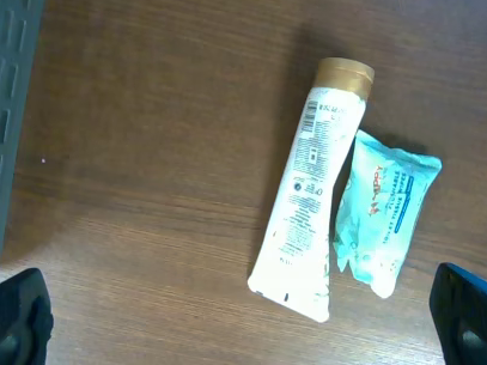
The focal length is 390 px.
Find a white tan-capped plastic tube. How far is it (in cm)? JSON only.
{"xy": [291, 271], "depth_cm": 32.4}
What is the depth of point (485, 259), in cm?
36.0
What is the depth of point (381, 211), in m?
0.32
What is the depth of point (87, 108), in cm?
35.3
